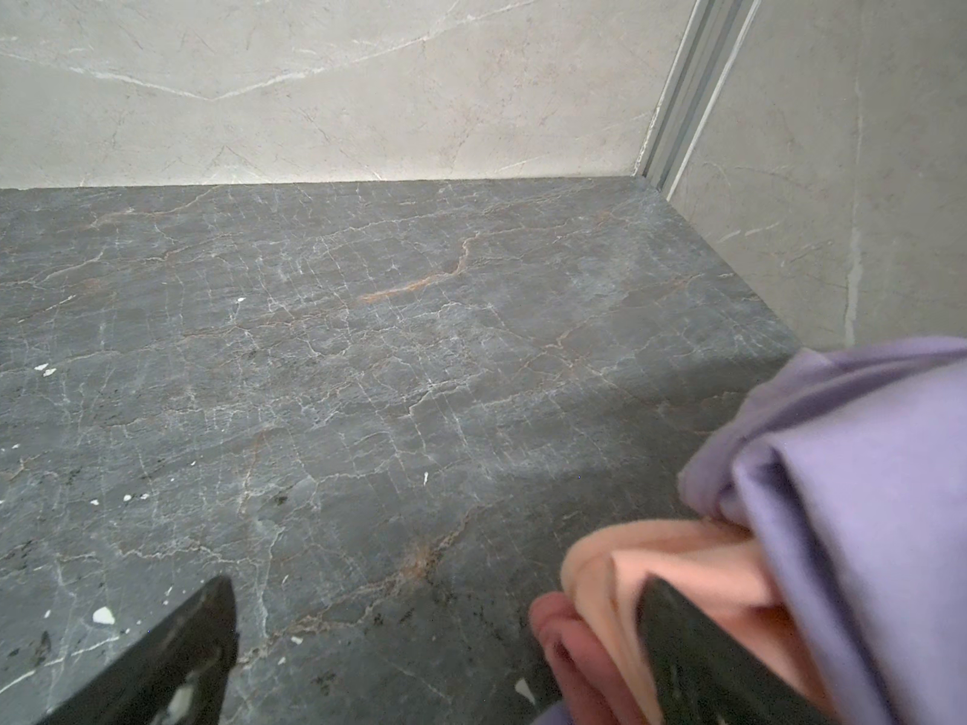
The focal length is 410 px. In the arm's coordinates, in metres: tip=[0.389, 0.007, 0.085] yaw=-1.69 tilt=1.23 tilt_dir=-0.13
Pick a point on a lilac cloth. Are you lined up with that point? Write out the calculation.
Lilac cloth: at (882, 484)
Where the gripper would land if lowered vertically: (427, 664)
Gap right in the picture: about 0.087 m
Gap up in the picture: about 0.009 m
Picture right, in the arm's axes = (cos(yaw), sin(yaw)) = (cos(-1.69), sin(-1.69)) = (-0.119, -0.993)
Picture up, in the arm's axes = (-sin(yaw), cos(yaw)) = (0.993, -0.119)
Move = gap right * picture right + gap up * picture up = 0.087 * (-0.119, -0.993) + 0.009 * (0.993, -0.119) = (-0.001, -0.087) m
Goal = tip + move = (0.389, 0.007) + (-0.001, -0.087) = (0.388, -0.080) m
Length of the move = sqrt((-0.001)^2 + (-0.087)^2) = 0.087 m
Lined up (within 0.02 m)? 0.087 >= 0.02, so no
